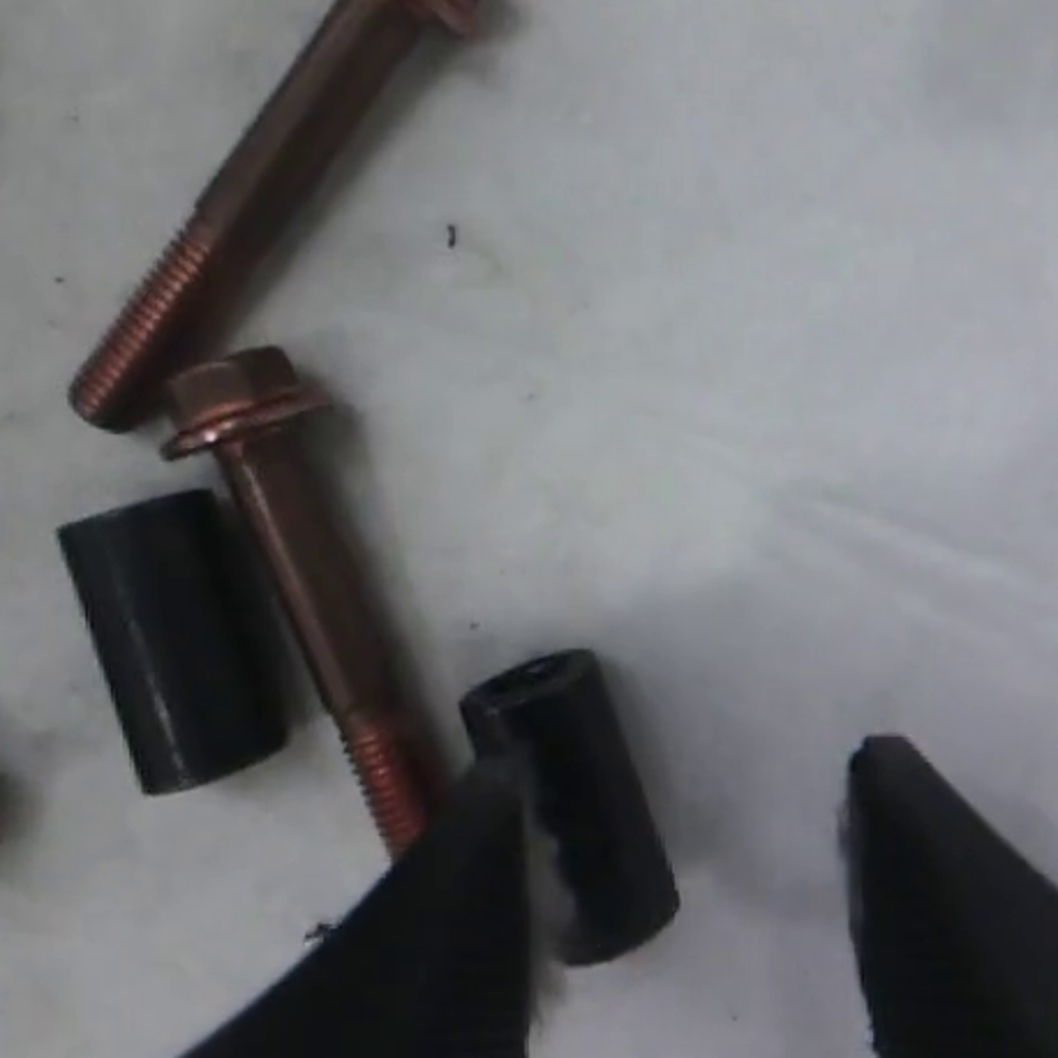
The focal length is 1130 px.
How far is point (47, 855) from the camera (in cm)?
14.4
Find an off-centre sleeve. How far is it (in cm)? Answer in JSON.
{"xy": [574, 807], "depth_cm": 12.9}
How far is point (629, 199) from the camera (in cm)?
13.5
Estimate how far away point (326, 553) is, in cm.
13.2
